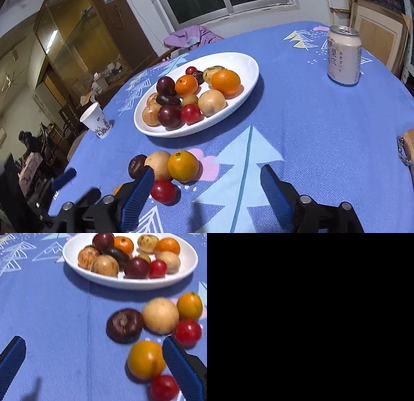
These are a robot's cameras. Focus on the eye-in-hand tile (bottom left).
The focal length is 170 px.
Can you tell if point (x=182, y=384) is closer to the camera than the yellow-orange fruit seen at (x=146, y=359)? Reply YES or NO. YES
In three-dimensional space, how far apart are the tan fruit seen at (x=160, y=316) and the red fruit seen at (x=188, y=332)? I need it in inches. 1.4 in
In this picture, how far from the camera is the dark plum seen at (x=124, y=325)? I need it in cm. 18.8 cm
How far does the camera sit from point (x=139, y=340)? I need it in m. 0.197 m
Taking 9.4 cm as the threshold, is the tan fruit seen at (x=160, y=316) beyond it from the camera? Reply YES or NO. YES
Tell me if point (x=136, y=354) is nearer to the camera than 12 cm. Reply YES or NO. NO
